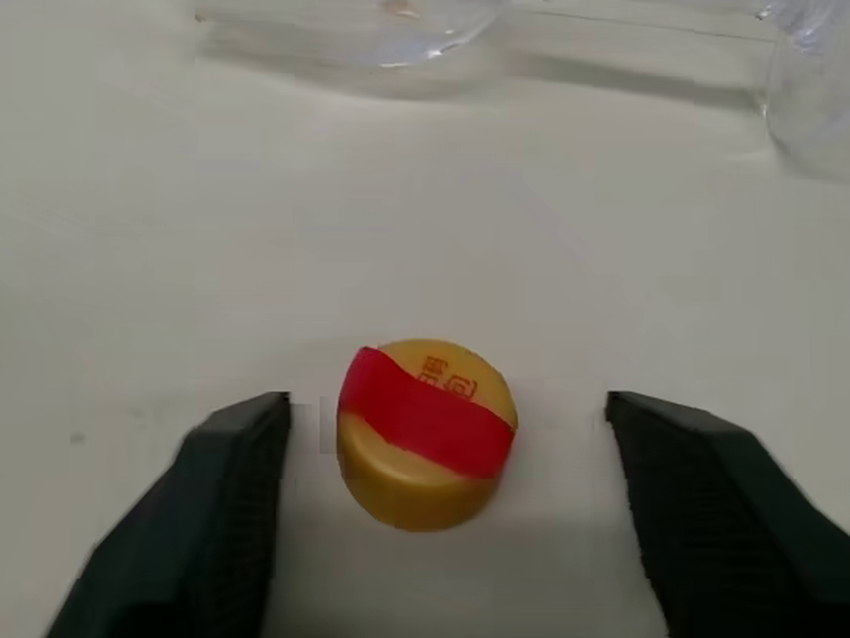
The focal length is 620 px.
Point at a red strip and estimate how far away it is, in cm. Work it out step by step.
Location: (431, 423)
Edges: (346, 376), (504, 462)
Size in the image = sqrt((504 - 346)**2 + (462 - 376)**2) = 180 px
Physical size ~ 2.7 cm
Distance from the camera = focal length * physical size / size in the image = 620 * 2.7 / 180 = 9.3 cm
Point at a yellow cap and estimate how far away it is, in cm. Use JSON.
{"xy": [406, 490], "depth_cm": 8.7}
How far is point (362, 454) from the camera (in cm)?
8.8
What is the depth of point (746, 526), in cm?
6.6
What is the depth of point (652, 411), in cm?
8.7
